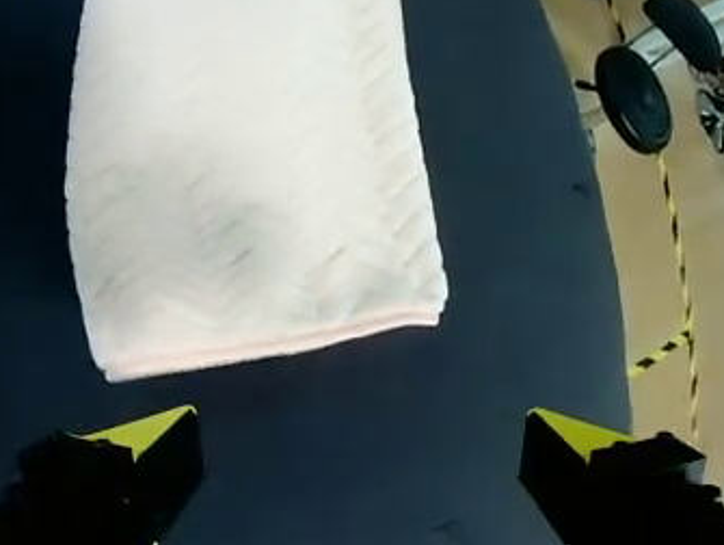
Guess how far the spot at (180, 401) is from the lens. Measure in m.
0.223 m
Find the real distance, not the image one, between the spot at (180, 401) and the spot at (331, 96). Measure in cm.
19.2 cm
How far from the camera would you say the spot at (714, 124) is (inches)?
64.1 in
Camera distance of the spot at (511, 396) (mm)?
291 mm
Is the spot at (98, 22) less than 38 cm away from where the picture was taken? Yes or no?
yes
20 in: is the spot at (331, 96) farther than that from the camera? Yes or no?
no
